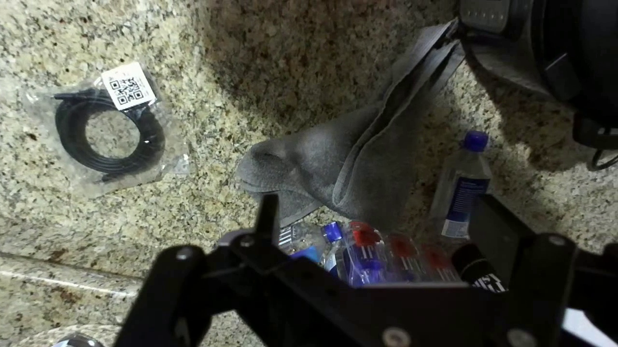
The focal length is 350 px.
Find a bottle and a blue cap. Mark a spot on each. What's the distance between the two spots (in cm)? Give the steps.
Bottle: pixel (466, 172), depth ≈ 51.0 cm
Blue cap: pixel (475, 141), depth ≈ 50.3 cm
Gap across the image ≈ 4.5 cm
Depth gap = 51.0 - 50.3 = 0.7 cm
Total distance = √(gap across the image² + depth gap²) = √(4.5² + 0.7²) = 4.6 cm
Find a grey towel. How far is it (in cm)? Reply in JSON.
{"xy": [338, 165], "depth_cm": 47.2}
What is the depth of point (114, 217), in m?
0.579
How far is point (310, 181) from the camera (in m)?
0.508
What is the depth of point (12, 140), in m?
0.511
